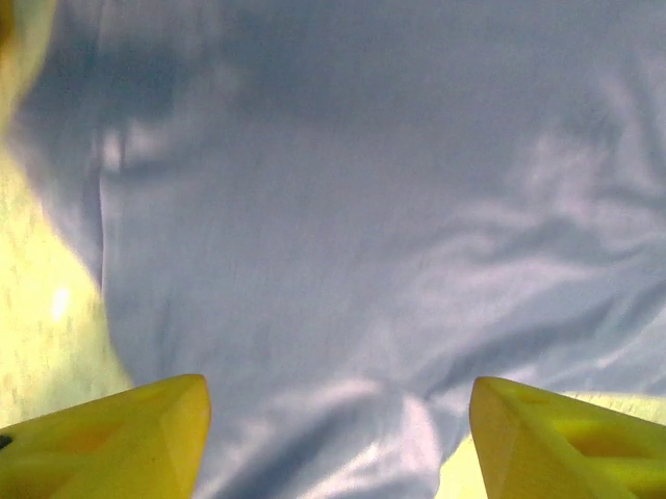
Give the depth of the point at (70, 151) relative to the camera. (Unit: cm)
14.2 cm
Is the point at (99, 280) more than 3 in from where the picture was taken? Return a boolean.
true
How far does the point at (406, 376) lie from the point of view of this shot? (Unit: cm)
22.3 cm
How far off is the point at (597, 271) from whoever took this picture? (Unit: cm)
24.2 cm
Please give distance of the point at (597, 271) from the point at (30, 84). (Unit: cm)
29.0 cm
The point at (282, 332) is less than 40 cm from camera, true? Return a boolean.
true
